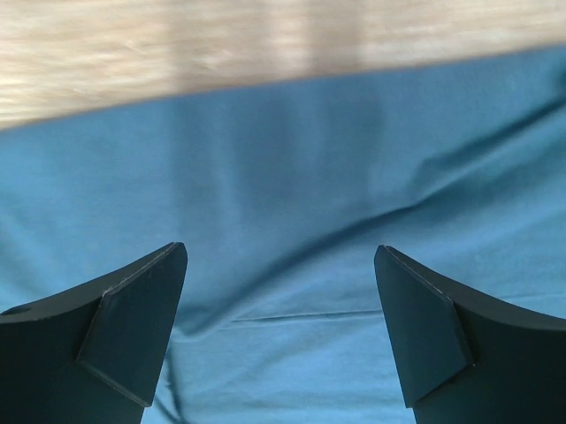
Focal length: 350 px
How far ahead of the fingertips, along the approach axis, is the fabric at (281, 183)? 1.8 inches.
